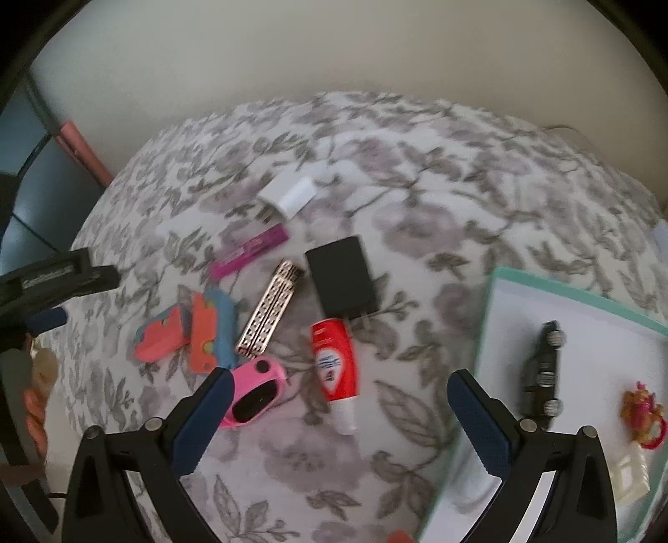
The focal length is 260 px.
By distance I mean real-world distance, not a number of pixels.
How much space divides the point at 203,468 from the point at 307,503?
9.3cm

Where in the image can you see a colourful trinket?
[643,409]

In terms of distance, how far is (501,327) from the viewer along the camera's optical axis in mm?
161

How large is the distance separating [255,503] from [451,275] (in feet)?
0.77

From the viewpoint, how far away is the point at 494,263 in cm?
18.4

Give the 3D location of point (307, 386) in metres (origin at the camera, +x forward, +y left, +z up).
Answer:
(0.174, 0.022, -0.066)

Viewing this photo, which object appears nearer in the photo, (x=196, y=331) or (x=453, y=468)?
(x=453, y=468)

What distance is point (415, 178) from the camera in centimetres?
23.3

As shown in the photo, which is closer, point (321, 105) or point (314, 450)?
point (314, 450)

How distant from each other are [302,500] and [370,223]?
23.0 centimetres

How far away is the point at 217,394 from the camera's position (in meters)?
0.09

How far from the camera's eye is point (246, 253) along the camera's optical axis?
8.71 inches

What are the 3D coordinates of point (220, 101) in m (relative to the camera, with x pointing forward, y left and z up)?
(0.435, 0.281, 0.460)

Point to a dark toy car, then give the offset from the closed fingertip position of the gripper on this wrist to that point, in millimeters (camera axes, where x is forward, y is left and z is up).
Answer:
(543, 368), offset (-12, -126, -9)

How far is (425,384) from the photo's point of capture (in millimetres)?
160

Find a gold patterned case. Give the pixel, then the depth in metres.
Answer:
(272,309), 0.187 metres

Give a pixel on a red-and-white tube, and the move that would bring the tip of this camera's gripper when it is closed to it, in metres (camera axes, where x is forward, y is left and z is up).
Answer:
(334, 368), offset (0.027, 0.004, -0.010)

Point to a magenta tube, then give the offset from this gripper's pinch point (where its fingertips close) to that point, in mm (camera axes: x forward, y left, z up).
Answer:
[251,251], offset (92, 80, 75)

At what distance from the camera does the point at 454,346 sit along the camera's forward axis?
166 millimetres

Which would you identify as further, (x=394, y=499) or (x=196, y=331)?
(x=196, y=331)

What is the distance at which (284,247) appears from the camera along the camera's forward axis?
0.744 ft

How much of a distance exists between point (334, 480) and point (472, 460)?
0.314ft

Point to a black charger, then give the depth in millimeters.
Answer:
[342,284], 171 millimeters
